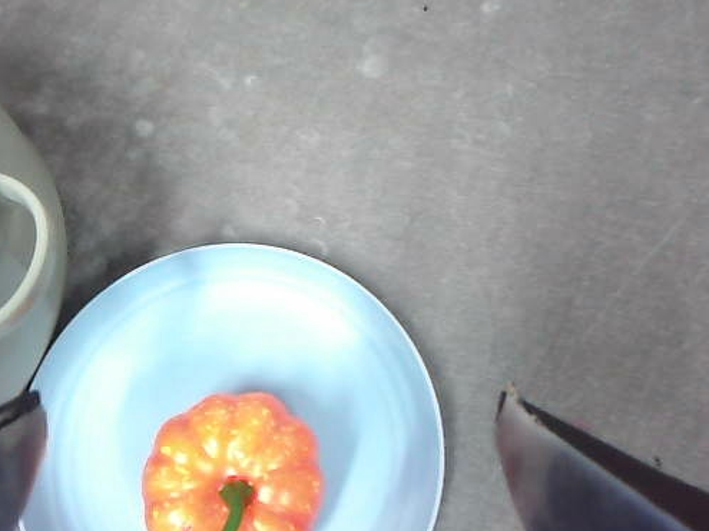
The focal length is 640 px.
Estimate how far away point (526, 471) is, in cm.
11.8
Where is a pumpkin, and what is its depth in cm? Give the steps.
Position in the image: (234, 483)
Edge pixels: (144, 490), (322, 481)
Size in pixels = sqrt((322 - 144)^2 + (490 - 481)^2) = 178 px
Real size: about 7.5 cm
Distance = focal length * real size / size in pixels = 640 * 7.5 / 178 = 27.0 cm
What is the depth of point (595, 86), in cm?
38.9
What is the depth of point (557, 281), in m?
0.347
